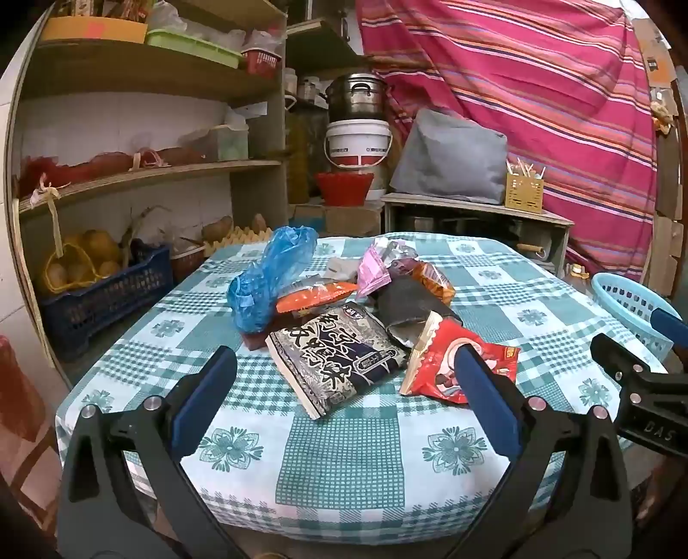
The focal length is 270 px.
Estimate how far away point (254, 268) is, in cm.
24.6
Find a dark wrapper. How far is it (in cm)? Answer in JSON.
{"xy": [412, 308], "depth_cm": 24.7}
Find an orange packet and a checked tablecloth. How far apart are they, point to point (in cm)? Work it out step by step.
Orange packet: pixel (316, 296), depth: about 26.8 cm
Checked tablecloth: pixel (344, 464), depth: about 14.1 cm
Offset in the image plane: about 10.5 cm
Depth offset = 26.8 - 14.1 = 12.7 cm
Distance = sqrt(offset in the image plane^2 + depth offset^2) = sqrt(10.5^2 + 12.7^2) = 16.5 cm
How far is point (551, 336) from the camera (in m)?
0.244
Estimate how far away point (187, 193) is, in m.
0.778
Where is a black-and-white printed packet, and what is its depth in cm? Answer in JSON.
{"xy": [336, 366], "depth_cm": 20.4}
